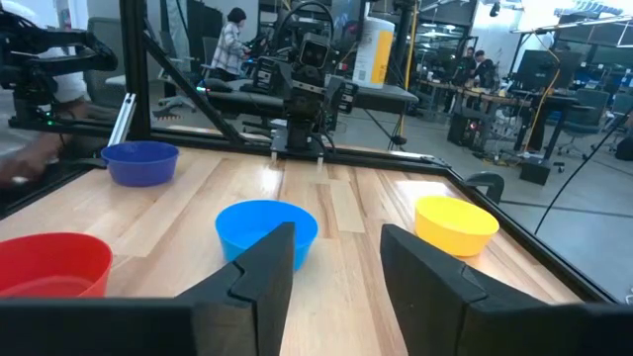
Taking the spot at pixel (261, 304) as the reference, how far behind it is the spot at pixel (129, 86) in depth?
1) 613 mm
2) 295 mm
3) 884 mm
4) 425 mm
1
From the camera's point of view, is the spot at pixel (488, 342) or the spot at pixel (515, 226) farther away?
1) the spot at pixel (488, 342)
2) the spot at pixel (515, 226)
2
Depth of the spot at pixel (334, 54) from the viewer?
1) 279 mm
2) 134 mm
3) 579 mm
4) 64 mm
3
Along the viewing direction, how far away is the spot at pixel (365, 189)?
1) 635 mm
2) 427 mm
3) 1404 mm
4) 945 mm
1
